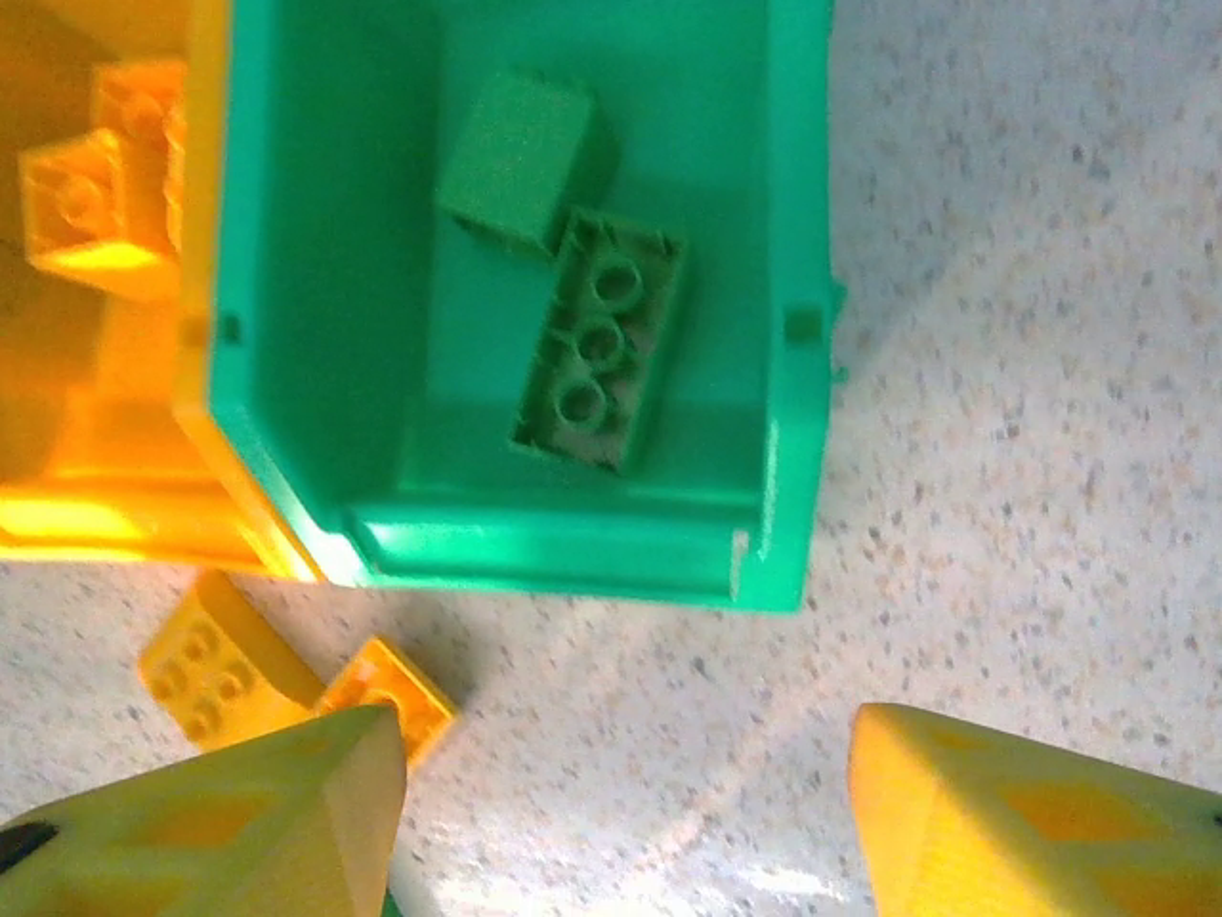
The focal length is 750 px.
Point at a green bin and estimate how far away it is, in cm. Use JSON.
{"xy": [793, 287], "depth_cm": 12.8}
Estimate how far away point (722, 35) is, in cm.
20.8
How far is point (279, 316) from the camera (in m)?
0.156
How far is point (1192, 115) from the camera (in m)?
0.184
